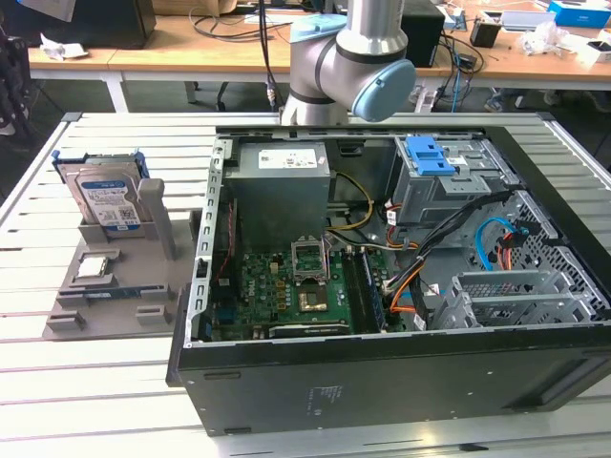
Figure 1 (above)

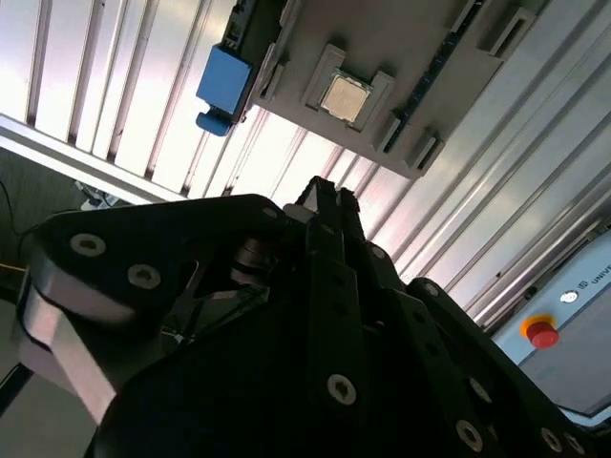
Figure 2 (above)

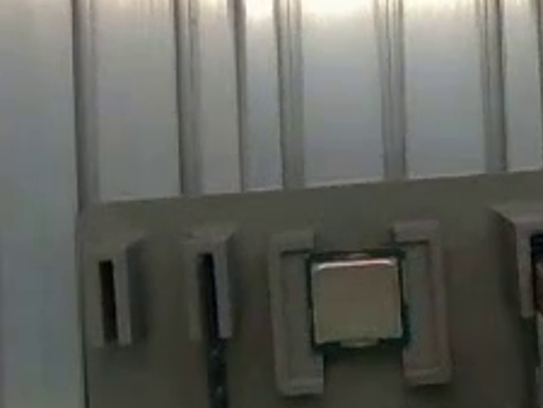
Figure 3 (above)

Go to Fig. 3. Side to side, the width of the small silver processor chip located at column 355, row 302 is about 33 mm.
